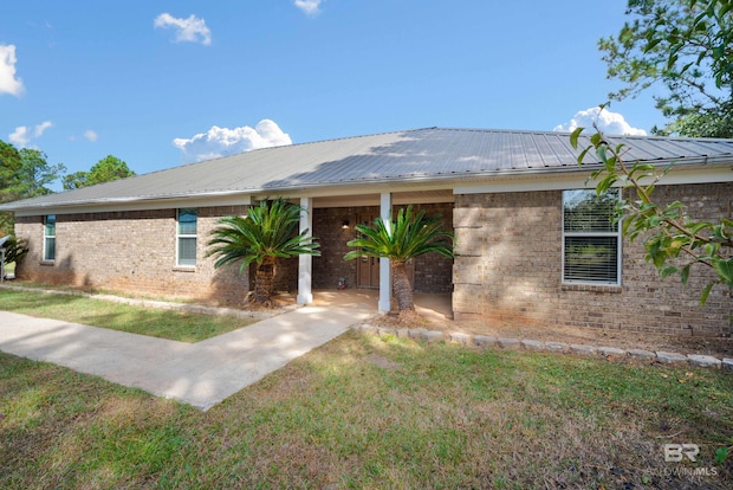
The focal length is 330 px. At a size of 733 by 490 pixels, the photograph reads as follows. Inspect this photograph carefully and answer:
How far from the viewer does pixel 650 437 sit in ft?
8.93

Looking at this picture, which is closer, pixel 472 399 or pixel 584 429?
pixel 584 429

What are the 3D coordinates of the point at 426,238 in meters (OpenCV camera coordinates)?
(1.11, -0.13, 6.11)

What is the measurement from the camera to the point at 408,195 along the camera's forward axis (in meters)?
8.70

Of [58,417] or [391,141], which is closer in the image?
[58,417]

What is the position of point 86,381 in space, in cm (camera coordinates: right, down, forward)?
(-315, 153, 367)

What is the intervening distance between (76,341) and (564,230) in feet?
27.3

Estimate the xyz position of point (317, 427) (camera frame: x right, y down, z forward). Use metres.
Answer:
(-0.43, 1.58, 2.83)

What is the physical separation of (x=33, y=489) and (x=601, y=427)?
4.28 metres

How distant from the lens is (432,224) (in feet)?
20.2

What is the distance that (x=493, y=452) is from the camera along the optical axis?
2.50 m

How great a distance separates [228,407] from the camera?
317 cm

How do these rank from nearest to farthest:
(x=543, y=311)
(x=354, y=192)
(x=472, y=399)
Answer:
1. (x=472, y=399)
2. (x=543, y=311)
3. (x=354, y=192)

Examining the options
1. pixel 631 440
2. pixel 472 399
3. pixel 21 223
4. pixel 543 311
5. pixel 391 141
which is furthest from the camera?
pixel 21 223

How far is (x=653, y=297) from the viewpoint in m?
5.31

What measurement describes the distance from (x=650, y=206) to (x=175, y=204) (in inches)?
401

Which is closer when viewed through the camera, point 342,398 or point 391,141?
point 342,398

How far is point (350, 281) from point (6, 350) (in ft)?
25.7

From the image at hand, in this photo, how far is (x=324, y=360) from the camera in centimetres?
446

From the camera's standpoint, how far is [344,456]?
2.48 m

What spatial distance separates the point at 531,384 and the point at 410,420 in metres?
1.66

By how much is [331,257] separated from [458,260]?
222 inches

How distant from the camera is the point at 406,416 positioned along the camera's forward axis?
3.02 metres
